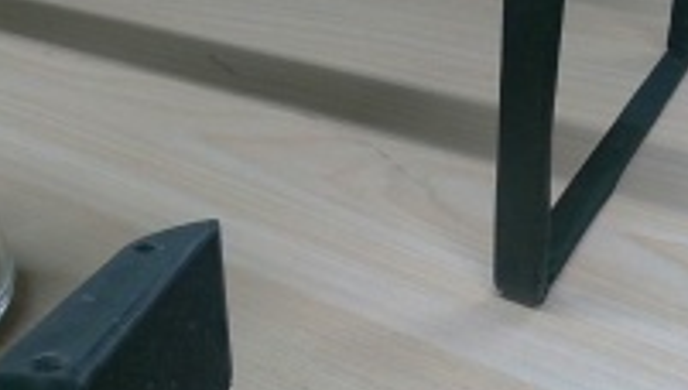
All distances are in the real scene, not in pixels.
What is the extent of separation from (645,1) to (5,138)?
19.7 centimetres

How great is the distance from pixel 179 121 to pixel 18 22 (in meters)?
0.106

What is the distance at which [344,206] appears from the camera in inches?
5.73

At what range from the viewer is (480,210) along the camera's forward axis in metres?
0.140

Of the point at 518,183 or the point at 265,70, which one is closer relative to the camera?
the point at 518,183

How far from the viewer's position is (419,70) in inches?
7.94

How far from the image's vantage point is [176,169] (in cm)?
16.4

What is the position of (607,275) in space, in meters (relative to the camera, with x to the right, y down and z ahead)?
(0.044, 0.013, 0.120)

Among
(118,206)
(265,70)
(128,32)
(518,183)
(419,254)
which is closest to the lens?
(518,183)

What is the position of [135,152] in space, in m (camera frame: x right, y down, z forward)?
(-0.046, -0.009, 0.172)

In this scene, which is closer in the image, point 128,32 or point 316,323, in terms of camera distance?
point 316,323

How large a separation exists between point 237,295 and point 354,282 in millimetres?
19

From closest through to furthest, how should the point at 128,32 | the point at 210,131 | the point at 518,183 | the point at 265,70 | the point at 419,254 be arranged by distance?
the point at 518,183 → the point at 419,254 → the point at 210,131 → the point at 265,70 → the point at 128,32

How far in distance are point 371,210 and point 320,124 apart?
0.133 feet

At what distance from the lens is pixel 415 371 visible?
0.347ft

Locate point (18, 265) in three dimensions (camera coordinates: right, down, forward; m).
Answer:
(-0.056, 0.012, 0.138)

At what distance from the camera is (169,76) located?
0.210 m

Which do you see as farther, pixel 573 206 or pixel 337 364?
pixel 573 206

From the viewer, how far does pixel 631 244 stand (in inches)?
4.97

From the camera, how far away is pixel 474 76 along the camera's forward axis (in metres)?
0.195

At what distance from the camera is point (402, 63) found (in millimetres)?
207

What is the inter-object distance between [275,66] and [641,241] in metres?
0.118

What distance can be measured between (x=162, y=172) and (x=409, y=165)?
0.171 feet
